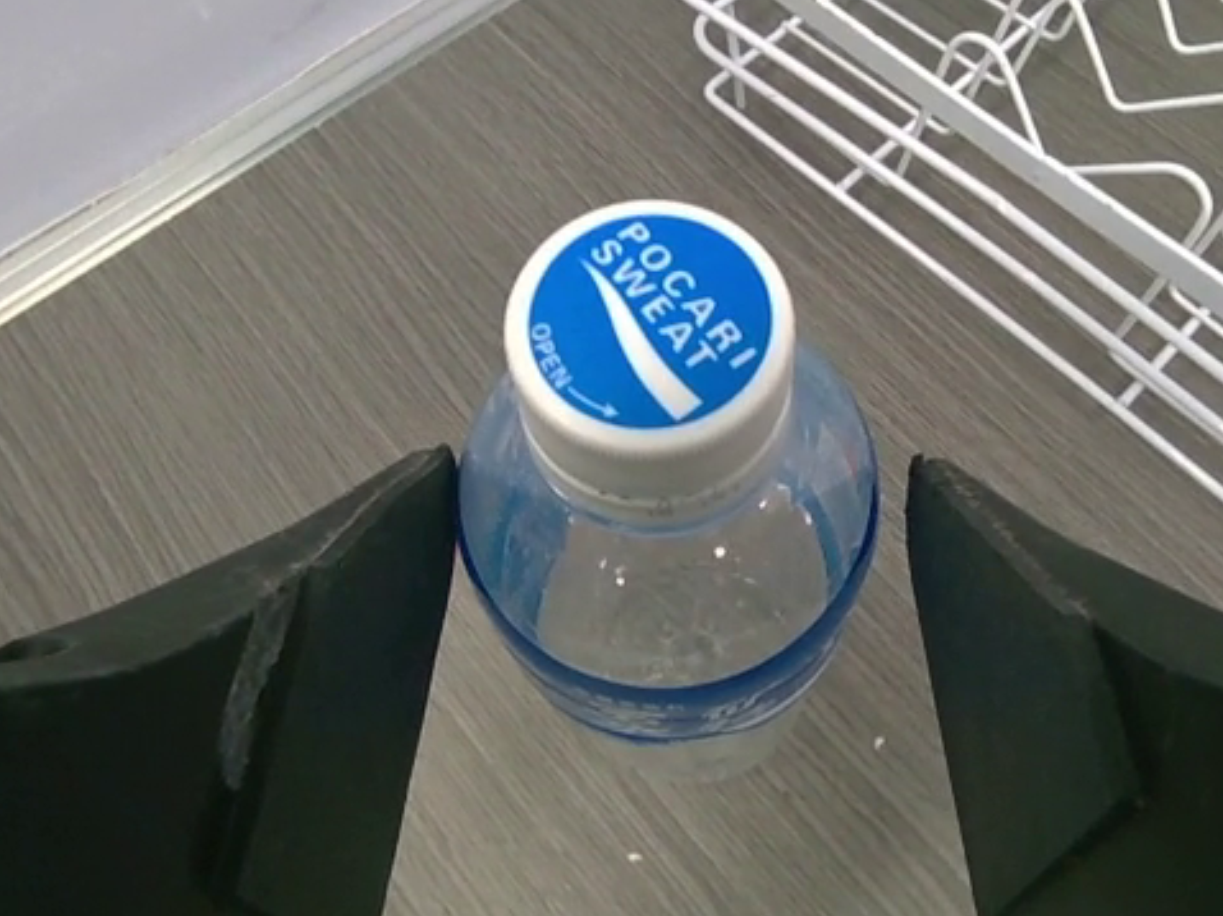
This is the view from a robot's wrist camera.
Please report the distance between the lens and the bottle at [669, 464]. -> 97 mm
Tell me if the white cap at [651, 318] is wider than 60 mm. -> no
